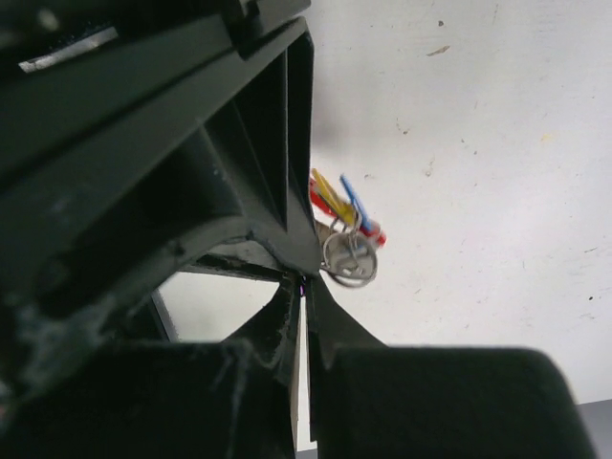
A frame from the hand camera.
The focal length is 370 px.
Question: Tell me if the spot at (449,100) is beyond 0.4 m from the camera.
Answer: No.

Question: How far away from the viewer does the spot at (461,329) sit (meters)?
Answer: 0.409 m.

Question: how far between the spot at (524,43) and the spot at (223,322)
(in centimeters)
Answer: 33.5 cm.

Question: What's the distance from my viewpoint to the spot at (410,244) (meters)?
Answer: 0.335 m.

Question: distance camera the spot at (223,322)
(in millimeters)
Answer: 362 mm.

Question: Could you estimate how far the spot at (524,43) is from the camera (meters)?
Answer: 0.251 m.

